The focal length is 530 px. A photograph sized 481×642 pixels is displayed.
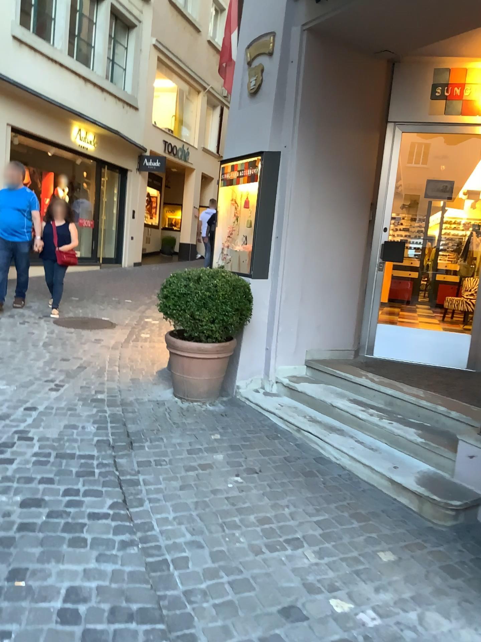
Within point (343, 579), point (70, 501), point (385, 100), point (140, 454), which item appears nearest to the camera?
point (343, 579)

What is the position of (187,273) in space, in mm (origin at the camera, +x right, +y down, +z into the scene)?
(-388, -305, 4016)

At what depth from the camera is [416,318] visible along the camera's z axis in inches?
191

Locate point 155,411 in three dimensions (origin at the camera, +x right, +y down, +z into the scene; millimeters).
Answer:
(-595, 687, 3779)

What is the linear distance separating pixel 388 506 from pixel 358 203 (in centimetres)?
265

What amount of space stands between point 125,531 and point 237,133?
3.31 m

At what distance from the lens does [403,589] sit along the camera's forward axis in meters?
2.09

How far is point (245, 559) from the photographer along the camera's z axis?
85.7 inches

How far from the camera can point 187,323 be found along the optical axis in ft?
12.8

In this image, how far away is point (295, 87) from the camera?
401 centimetres

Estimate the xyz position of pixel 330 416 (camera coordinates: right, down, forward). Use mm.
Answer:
(617, 692, 3621)

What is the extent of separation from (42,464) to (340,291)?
275 centimetres

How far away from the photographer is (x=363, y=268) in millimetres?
4684

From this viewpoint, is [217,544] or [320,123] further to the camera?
[320,123]

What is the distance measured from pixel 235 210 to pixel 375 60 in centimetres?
168

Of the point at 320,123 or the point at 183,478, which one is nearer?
the point at 183,478

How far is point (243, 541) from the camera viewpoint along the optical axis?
230cm

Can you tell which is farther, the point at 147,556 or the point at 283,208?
the point at 283,208

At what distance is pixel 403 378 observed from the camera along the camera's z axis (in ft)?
13.1

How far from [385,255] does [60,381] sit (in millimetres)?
2975

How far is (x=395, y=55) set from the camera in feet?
14.7

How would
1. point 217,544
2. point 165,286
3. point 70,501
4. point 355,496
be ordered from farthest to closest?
point 165,286 → point 355,496 → point 70,501 → point 217,544

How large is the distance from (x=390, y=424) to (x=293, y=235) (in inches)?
63.5
